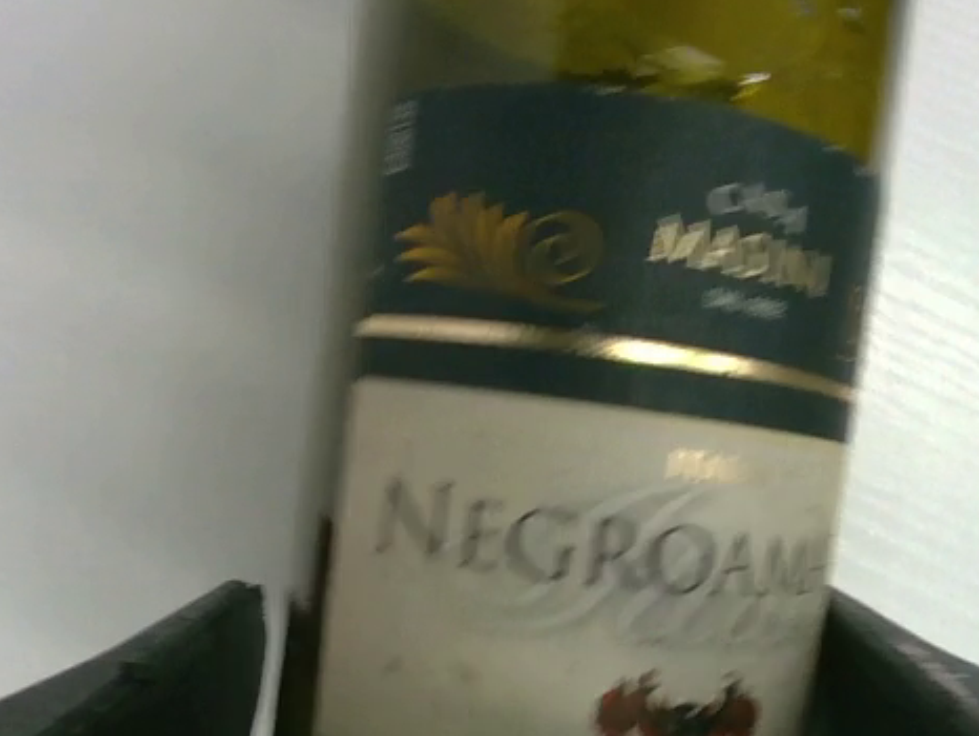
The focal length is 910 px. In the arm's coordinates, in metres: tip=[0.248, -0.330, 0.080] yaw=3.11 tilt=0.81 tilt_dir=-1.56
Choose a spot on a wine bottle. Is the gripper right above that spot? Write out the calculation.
Wine bottle: pixel (559, 608)
Where the gripper would land: (521, 599)
Error right in the image ≈ 0.007 m
Error up in the image ≈ 0.009 m
Image right, in the arm's axes = (cos(yaw), sin(yaw)) = (cos(3.11), sin(3.11)) = (-1.000, 0.032)
Image up, in the arm's axes = (-sin(yaw), cos(yaw)) = (-0.032, -1.000)
Move = error right × image right + error up × image up = 0.007 × (-1.000, 0.032) + 0.009 × (-0.032, -1.000) = (-0.007, -0.009) m
New position = tip + move = (0.248, -0.330) + (-0.007, -0.009) = (0.241, -0.339) m
Distance to move = √((-0.007)² + (-0.009)²) = 0.011 m
Lined up (within 0.02 m)? 0.011 < 0.02, so yes
